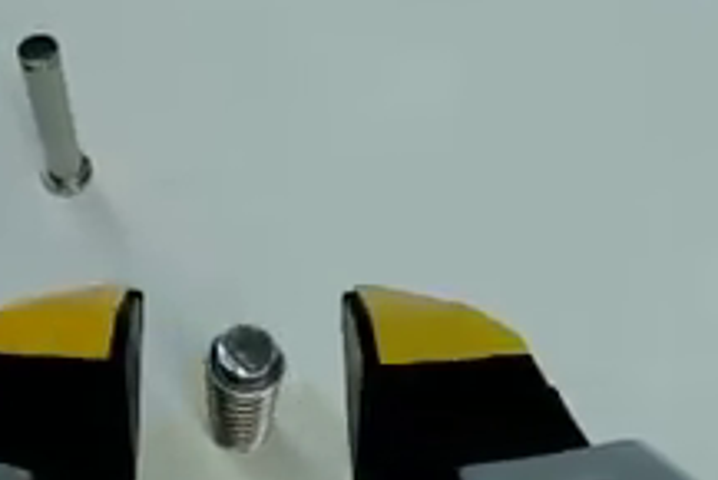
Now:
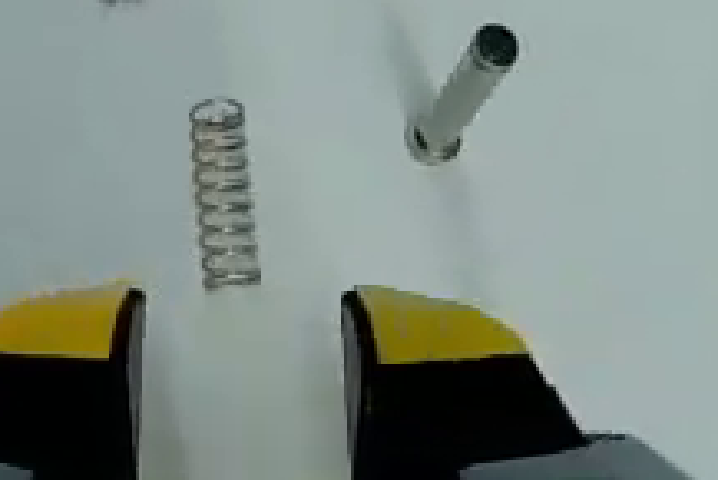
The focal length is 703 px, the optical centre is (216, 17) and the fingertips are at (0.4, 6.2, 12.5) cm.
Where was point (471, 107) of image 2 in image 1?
[63, 121]
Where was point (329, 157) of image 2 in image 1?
out of view
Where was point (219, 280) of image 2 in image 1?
out of view
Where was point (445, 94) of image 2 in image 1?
[42, 123]
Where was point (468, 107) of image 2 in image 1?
[62, 123]
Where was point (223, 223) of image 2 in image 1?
out of view
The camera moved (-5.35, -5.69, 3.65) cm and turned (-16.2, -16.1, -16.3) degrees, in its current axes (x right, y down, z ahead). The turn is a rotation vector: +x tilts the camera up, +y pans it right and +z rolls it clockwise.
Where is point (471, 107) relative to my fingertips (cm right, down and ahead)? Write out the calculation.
Match in image 1: (63, 121)
Lens distortion: too large to triangulate
Depth by eye ≈ 17.6 cm
Right of the camera ≈ 6.7 cm
Down from the camera ≈ 2.4 cm
From the fingertips = (right, down, depth) − fingertips = (6.7, 2.4, 17.6) − (0.4, 6.2, 12.5) = (6.3, -3.8, 5.1) cm
If I closed now, would that point be between the fingertips? no
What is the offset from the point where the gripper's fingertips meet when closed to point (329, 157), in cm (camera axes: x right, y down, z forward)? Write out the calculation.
Match in image 1: out of view, so can't triangulate
Depth by eye ≈ 20.5 cm
Right of the camera ≈ 3.4 cm
Down from the camera ≈ 4.2 cm
From the fingertips = (right, down, depth) − fingertips = (3.4, 4.2, 20.5) − (0.4, 6.2, 12.5) = (3.0, -2.0, 8.0) cm
If I closed now, would that point be between the fingertips? no
